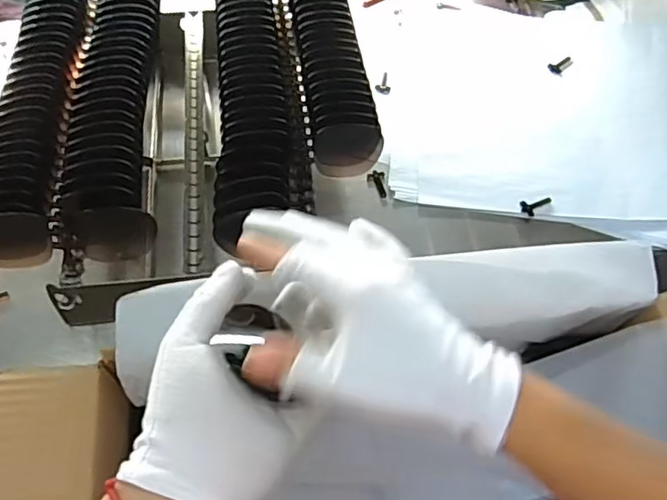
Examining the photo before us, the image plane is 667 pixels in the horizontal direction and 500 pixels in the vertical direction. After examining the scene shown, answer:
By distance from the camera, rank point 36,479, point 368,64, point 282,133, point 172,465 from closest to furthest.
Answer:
point 172,465 → point 36,479 → point 282,133 → point 368,64

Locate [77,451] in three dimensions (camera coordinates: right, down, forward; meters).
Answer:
(-0.167, 0.130, 0.394)

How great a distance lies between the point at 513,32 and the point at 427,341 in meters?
0.504

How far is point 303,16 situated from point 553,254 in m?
0.285

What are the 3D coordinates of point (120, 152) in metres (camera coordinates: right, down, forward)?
(-0.154, -0.070, 0.416)

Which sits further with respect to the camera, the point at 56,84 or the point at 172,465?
the point at 56,84

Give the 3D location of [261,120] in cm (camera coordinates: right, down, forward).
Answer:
(-5.6, -10.0, 45.1)

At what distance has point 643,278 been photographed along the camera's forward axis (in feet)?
1.501

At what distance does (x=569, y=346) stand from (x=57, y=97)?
0.456 meters

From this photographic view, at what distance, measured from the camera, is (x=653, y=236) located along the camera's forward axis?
526 millimetres

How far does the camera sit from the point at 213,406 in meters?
0.291

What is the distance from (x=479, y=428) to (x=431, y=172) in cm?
31.0

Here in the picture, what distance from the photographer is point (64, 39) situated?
487mm

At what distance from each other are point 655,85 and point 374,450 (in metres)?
0.460

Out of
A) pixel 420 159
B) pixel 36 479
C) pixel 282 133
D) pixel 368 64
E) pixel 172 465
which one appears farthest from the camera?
pixel 368 64

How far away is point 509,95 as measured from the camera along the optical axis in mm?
617

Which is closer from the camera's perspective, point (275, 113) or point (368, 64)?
point (275, 113)

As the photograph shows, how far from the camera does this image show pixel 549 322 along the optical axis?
455 mm

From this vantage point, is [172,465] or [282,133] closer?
[172,465]

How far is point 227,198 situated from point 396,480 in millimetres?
250

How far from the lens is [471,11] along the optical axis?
27.14 inches

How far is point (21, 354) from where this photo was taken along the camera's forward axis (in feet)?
1.542

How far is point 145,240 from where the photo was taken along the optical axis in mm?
414
